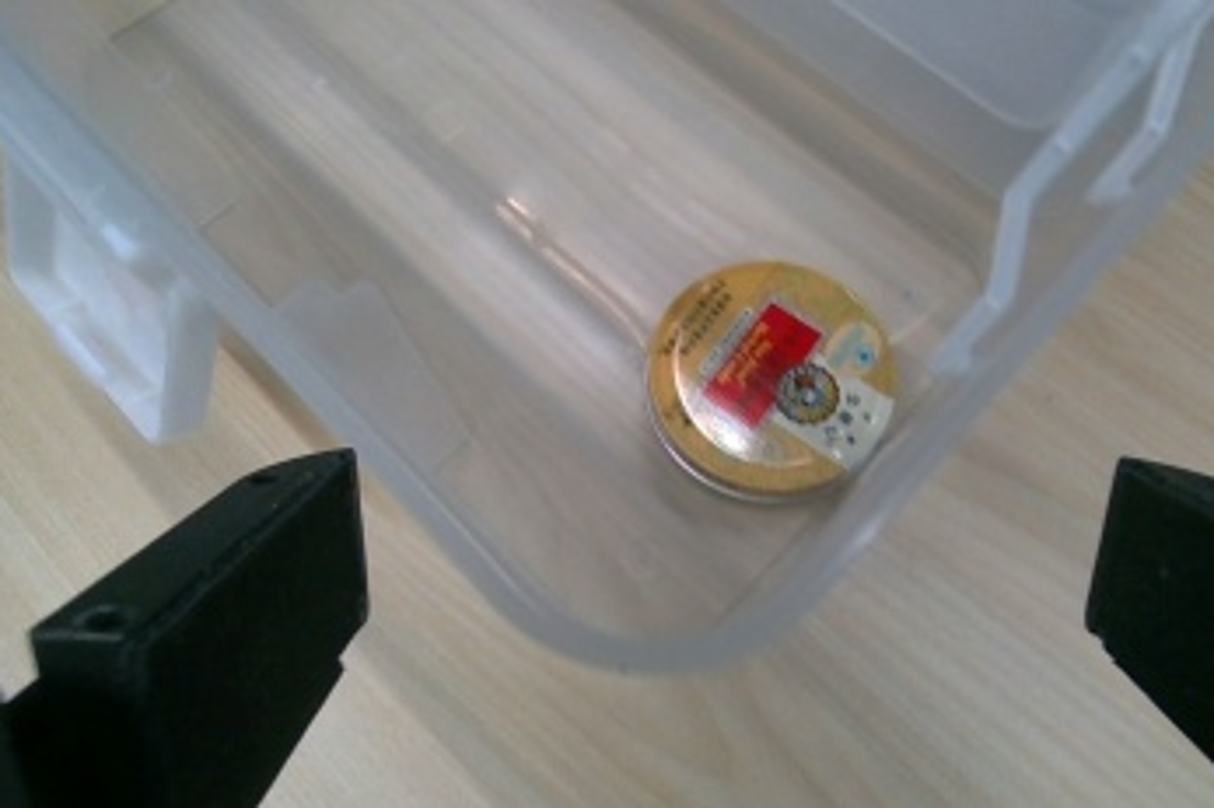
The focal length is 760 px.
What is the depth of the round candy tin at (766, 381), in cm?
21.7
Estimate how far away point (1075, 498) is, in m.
0.232
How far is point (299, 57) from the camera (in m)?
0.280
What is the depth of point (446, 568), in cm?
22.0
